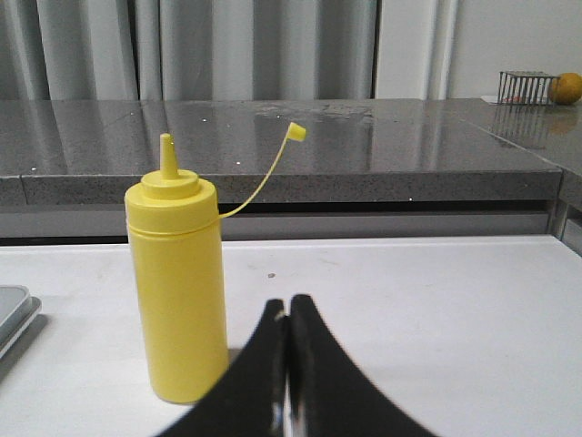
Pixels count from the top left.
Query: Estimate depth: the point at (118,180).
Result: Close to 56.4 cm.
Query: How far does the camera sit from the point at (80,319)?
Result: The camera is 45.1 cm from the point at (80,319).
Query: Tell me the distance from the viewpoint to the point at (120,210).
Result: The depth is 59.2 cm.
